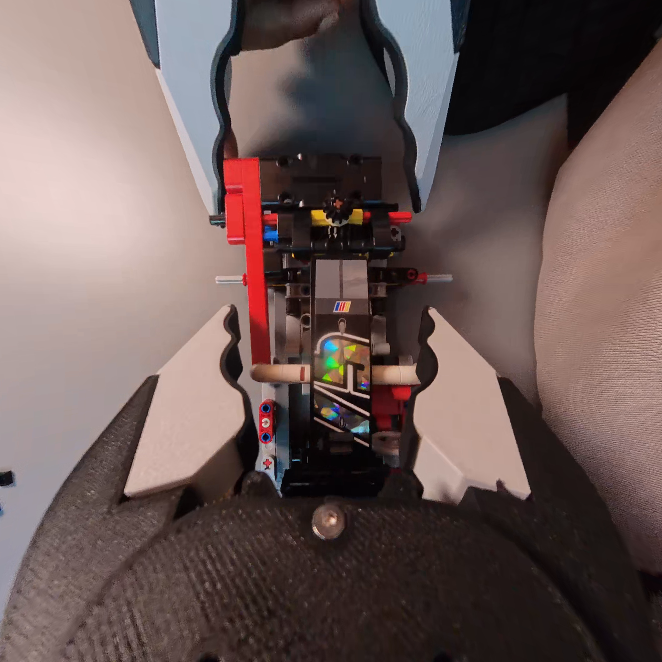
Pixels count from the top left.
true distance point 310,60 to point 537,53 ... 133 mm
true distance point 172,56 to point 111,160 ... 105 mm
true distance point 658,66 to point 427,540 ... 218 mm
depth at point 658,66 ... 126 mm
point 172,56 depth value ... 102 mm
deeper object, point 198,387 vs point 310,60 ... point 310,60
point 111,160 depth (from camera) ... 172 mm
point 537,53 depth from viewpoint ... 159 mm
